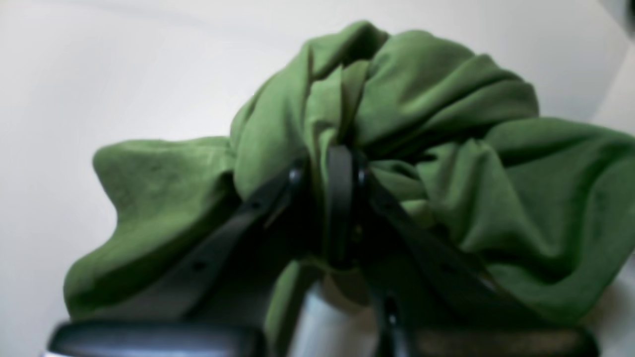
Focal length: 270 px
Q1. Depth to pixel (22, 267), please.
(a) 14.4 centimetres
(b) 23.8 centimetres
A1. (a) 14.4 centimetres

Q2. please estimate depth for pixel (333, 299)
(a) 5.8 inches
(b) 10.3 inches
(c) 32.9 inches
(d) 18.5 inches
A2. (a) 5.8 inches

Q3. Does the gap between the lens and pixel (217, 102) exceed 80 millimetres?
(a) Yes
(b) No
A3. (a) Yes

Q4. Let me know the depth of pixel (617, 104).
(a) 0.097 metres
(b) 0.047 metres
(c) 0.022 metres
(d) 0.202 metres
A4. (d) 0.202 metres

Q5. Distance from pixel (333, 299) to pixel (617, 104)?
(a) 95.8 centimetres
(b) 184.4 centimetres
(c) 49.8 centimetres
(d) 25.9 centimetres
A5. (d) 25.9 centimetres

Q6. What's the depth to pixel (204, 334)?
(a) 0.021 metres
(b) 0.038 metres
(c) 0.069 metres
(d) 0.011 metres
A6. (b) 0.038 metres

